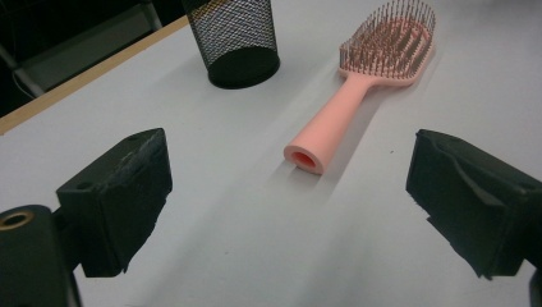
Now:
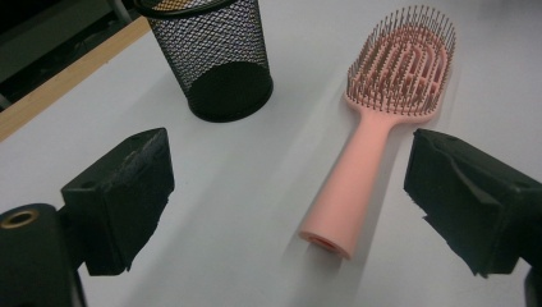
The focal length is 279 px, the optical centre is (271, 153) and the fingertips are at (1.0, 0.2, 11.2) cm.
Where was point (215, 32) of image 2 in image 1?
[236, 21]
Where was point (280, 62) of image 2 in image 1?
[289, 48]
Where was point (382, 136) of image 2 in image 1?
[362, 90]
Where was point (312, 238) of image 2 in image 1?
[295, 157]
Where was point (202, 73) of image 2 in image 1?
[222, 54]
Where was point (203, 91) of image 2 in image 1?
[222, 66]
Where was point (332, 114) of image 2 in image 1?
[327, 82]
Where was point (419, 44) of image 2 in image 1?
[404, 27]
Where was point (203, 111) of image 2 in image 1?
[220, 80]
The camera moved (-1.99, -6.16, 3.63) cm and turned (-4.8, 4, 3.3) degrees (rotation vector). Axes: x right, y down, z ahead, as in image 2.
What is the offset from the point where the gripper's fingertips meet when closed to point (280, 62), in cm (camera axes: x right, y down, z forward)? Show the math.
Match in image 1: (289, 48)
Lens distortion: small
Corrected for the turn = (289, 48) rotated by (4.8, -4, -3.3) degrees = (263, 20)
Parallax in y = 20 - 62 = -42 px
Pixels from centre = 20 - 153 = -133 px
Depth = (focal length · move down - pixels from centre · move ahead) / parallax = (279 · (-6.16) - (-133) · 3.63) / (-42) = (-1718.64 - (-482.79)) / (-42) = -1235.85 / (-42) = 29.4 cm
Right of the camera ≈ 1.0 cm
Down from the camera ≈ -9.8 cm
From the fingertips = (right, down, depth) - fingertips = (1.0, -9.8, 29.4) - (1.0, 0.2, 11.2) = (0.0, -10.0, 18.2) cm
If I closed now, would that point be between the fingertips? no
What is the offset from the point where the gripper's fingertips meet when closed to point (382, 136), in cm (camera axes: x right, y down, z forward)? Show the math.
Match in image 1: (362, 90)
Lens distortion: small
Corrected for the turn = (362, 90) rotated by (4.8, -4, -3.3) degrees = (338, 62)
Parallax in y = 62 - 136 = -74 px
Pixels from centre = 62 - 153 = -91 px
Depth = (focal length · move down - pixels from centre · move ahead) / parallax = (279 · (-6.16) - (-91) · 3.63) / (-74) = (-1718.64 - (-330.33)) / (-74) = -1388.31 / (-74) = 18.8 cm
Right of the camera = (x - centre x) · depth / focal length = (382 - 271) · 18.8 / 279 = 7.5 cm
Down from the camera = (y - centre y) · depth / focal length = (136 - 153) · 18.8 / 279 = -1.1 cm
From the fingertips = (right, down, depth) - fingertips = (7.5, -1.1, 18.8) - (1.0, 0.2, 11.2) = (6.5, -1.3, 7.6) cm
If I closed now, would that point be between the fingertips? no
